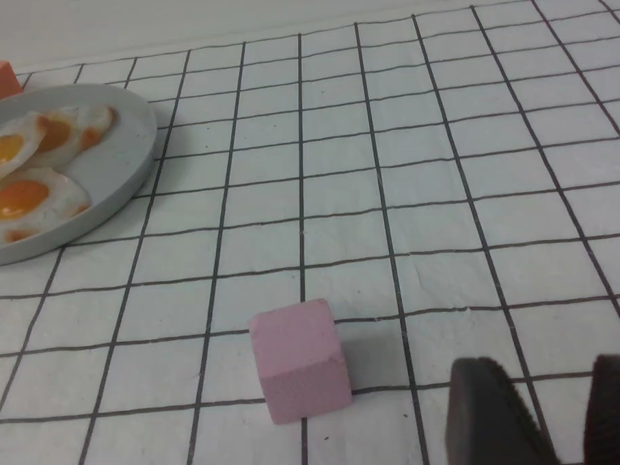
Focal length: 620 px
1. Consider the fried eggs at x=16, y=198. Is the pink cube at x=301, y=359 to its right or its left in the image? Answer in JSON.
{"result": "right"}
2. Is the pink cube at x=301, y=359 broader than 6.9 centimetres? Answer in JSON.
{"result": false}
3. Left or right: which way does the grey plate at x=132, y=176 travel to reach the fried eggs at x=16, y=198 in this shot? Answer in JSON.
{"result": "left"}
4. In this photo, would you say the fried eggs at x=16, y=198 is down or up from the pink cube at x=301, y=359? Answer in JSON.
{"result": "up"}
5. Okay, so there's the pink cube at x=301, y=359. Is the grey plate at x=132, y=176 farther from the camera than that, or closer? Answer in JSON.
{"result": "farther"}
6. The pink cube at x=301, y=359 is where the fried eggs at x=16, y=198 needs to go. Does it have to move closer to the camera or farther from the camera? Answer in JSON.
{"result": "closer"}
